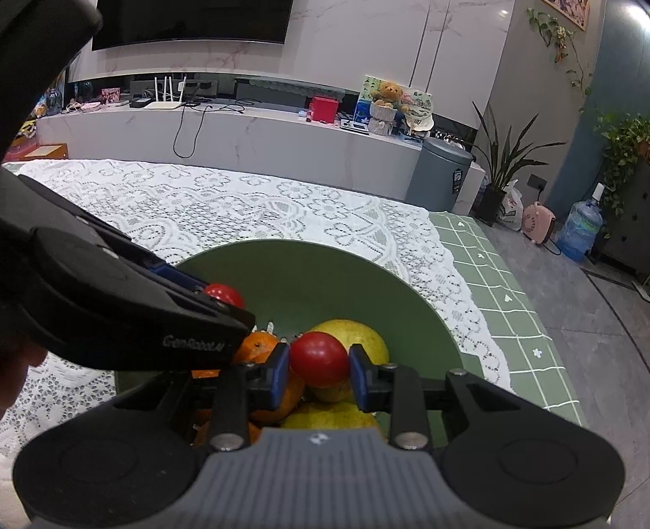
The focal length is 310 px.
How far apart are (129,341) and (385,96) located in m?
1.722

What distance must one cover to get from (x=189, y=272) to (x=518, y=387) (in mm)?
318

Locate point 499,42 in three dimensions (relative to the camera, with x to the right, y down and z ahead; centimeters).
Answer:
(101.0, -129.2, 126.7)

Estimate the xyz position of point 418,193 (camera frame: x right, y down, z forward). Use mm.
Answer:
(445, -336, 1423)

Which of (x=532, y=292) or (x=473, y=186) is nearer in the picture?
(x=532, y=292)

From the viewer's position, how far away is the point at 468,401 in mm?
70

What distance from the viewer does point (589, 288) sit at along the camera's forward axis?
4.691 feet

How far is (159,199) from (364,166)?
126.3 centimetres

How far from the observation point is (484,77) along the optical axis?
4.635 feet

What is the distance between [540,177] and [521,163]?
57.9 cm

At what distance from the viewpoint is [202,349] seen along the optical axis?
3.71 inches

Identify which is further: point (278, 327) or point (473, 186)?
point (473, 186)

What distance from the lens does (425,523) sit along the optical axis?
0.108ft

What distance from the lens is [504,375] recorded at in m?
0.271

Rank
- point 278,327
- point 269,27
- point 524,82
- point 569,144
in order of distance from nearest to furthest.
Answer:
1. point 278,327
2. point 269,27
3. point 524,82
4. point 569,144

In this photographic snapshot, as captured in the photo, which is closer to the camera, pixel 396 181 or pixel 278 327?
pixel 278 327

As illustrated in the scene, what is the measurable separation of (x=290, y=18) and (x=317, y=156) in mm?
792

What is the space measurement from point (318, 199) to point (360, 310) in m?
0.294

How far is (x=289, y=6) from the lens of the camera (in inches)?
45.67

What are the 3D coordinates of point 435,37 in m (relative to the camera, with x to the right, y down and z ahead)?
(0.602, -1.239, 1.307)

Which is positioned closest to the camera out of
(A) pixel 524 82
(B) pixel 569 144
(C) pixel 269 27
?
(C) pixel 269 27

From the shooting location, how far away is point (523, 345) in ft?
1.016

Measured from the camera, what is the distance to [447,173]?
128.8 centimetres
